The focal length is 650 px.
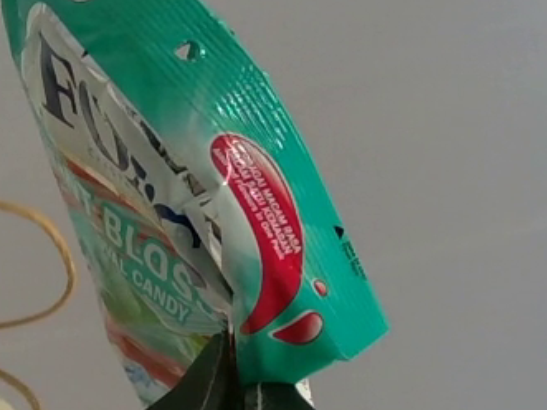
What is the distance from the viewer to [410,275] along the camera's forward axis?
55.6 cm

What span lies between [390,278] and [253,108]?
18.26 inches

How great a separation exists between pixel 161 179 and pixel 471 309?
46.5 cm

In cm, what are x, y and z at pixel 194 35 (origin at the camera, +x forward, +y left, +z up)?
(11.8, 1.4, 3.0)

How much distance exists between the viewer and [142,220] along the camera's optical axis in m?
0.131

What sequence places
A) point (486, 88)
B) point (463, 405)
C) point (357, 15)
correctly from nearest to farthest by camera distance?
1. point (463, 405)
2. point (486, 88)
3. point (357, 15)

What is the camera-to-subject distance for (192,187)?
113mm

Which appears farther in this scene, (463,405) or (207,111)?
(463,405)

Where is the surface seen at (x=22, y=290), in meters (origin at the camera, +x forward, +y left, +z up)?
(0.635, 0.250, -0.085)

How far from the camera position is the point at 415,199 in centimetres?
57.5

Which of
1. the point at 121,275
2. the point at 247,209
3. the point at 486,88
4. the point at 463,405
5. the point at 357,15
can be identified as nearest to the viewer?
the point at 247,209

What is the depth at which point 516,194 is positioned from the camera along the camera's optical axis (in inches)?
21.91

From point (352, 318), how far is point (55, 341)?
1.842ft

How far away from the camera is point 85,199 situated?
0.476ft

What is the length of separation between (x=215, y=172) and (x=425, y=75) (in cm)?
52.9

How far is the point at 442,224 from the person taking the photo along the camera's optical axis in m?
0.563

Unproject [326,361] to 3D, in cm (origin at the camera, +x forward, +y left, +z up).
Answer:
(10.7, -0.9, -2.6)

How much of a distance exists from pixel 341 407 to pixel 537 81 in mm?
332

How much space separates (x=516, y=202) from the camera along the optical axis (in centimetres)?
55.5

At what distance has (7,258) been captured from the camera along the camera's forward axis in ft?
2.131

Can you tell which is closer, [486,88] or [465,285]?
[465,285]

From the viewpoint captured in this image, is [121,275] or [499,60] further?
[499,60]
